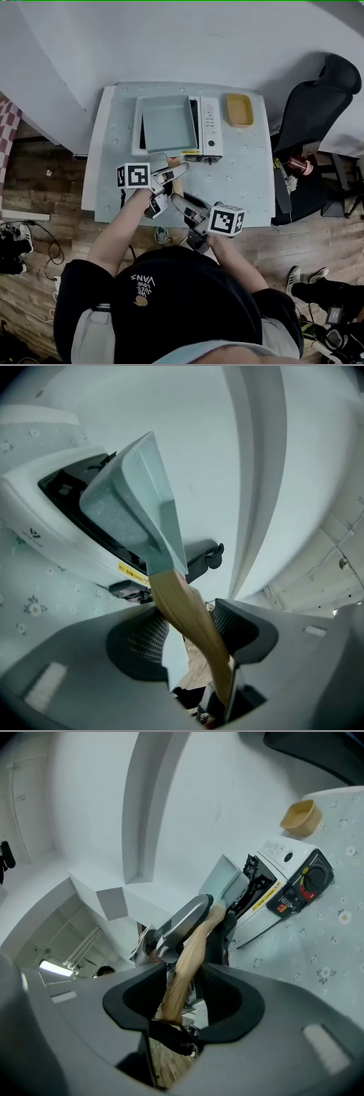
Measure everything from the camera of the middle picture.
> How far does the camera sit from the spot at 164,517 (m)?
Around 0.184m.
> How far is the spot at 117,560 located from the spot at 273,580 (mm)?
approx 4138mm
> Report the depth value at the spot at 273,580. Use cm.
I'd estimate 271.5cm.
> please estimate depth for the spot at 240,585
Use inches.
66.9in from the camera.
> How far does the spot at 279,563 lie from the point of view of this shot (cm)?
It's roughly 143.0cm from the lens.
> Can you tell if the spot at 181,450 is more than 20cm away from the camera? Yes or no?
Yes
